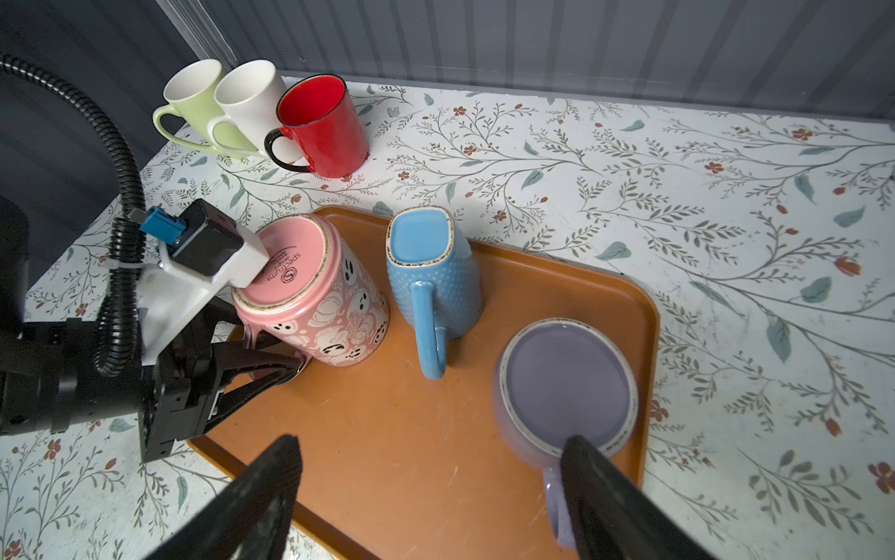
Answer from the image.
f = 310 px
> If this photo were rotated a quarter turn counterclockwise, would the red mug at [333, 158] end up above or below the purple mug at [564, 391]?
below
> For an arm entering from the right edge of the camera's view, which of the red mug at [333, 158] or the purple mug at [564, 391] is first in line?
the purple mug
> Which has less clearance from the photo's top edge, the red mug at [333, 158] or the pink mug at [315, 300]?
the red mug
